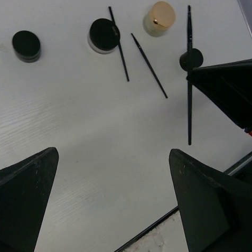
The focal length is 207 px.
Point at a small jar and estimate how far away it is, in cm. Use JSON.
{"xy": [26, 46], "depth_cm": 34.3}
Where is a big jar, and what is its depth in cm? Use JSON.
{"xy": [104, 34], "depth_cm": 39.7}
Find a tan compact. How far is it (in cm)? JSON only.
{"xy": [160, 18], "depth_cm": 42.0}
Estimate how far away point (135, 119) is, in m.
0.435
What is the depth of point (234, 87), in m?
0.202
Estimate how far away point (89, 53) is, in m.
0.411
